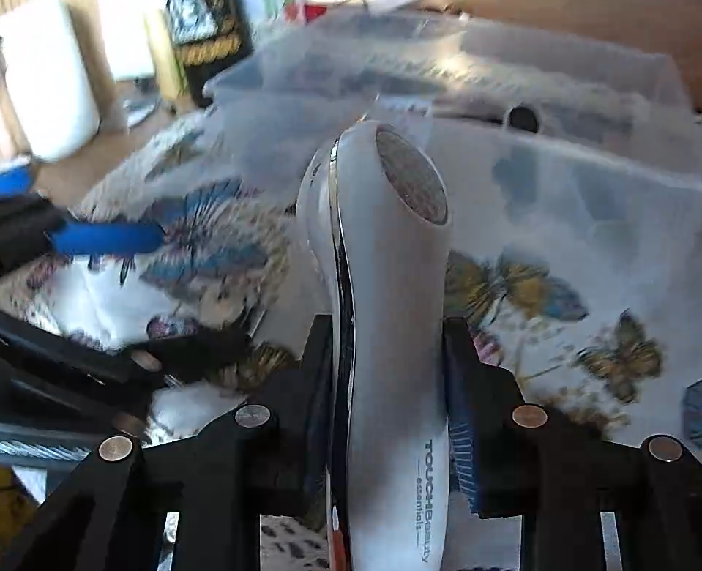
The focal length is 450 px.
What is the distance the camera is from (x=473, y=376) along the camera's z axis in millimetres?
91

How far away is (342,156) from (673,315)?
0.584 ft

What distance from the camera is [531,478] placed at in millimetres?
67

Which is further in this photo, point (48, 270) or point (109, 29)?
point (109, 29)

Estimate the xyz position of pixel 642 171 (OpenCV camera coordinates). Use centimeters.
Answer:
(11.1, -4.0, 14.3)

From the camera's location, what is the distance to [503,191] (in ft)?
0.608

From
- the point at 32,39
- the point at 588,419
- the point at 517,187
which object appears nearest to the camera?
the point at 588,419

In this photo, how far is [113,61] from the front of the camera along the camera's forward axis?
0.409 meters

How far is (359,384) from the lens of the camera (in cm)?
9.8

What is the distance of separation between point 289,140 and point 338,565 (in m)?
0.195

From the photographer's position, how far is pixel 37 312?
21.5 centimetres

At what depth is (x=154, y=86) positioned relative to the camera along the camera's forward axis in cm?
44.2

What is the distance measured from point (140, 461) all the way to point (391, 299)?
6.4 centimetres

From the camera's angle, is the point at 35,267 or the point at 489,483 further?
the point at 35,267

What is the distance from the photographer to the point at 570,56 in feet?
0.836

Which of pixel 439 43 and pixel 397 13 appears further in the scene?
pixel 439 43

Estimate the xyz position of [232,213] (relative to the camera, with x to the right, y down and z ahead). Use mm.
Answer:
(-71, -41, 259)

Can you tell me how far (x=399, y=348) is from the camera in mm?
100

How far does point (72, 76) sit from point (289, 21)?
215mm

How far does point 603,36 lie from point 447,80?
16.3cm

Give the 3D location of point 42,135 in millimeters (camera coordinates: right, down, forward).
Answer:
(-296, -128, 337)

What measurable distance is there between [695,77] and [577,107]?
147 millimetres

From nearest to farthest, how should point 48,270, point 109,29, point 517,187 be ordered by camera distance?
point 517,187 < point 48,270 < point 109,29
